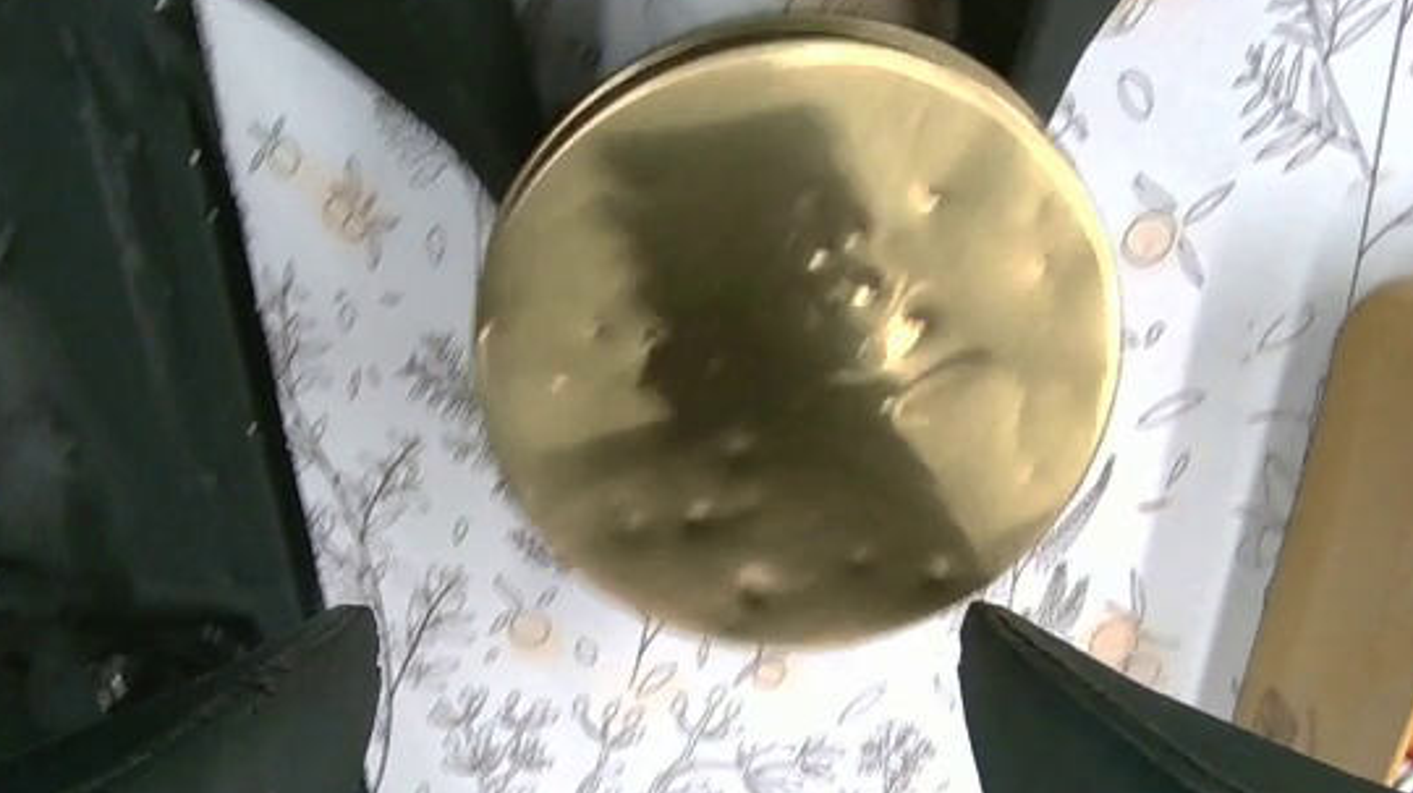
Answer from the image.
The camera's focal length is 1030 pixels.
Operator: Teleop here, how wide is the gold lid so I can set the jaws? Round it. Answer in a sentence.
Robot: The real width of the gold lid is roughly 3 inches.
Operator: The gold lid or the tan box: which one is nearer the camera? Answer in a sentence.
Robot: The gold lid and the tan box differ in depth, and the closer of them is the gold lid.
